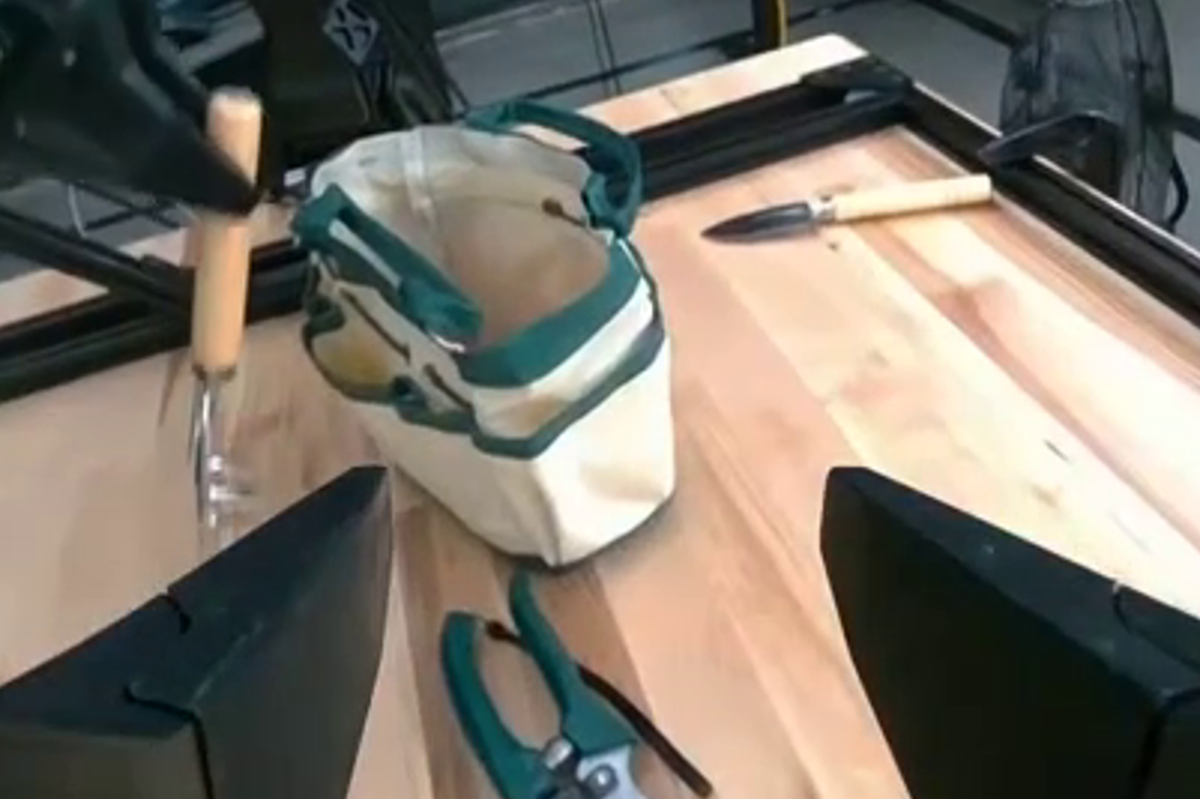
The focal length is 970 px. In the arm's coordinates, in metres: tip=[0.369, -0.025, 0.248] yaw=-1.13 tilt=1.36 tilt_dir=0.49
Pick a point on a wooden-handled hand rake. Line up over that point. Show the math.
Wooden-handled hand rake: at (222, 288)
Going straight down, the gripper lands: below the picture
Error right in the picture ≈ -0.131 m
Error up in the picture ≈ 0.195 m
Picture right, in the arm's axes = (cos(yaw), sin(yaw)) = (cos(-1.13), sin(-1.13)) = (0.427, -0.904)
Picture up, in the arm's axes = (-sin(yaw), cos(yaw)) = (0.904, 0.427)
Move = error right × picture right + error up × picture up = -0.131 × (0.427, -0.904) + 0.195 × (0.904, 0.427) = (0.120, 0.202) m
New position = tip + move = (0.369, -0.025) + (0.120, 0.202) = (0.489, 0.177) m
Length of the move = √(0.120² + 0.202²) = 0.235 m
Already lined up (within 0.02 m)? 0.235 ≥ 0.02, so no
